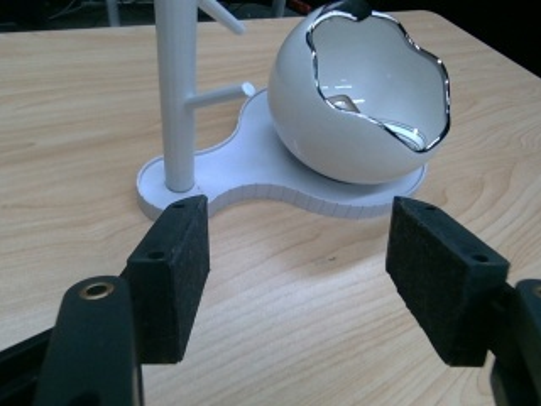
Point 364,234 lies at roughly 274 mm from the camera.
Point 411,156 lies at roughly 233 mm from the camera.
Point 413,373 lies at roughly 212 mm from the camera.
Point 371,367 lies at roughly 209 mm from the camera.
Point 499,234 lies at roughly 298 mm from the camera.
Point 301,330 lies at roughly 216 mm from the camera.
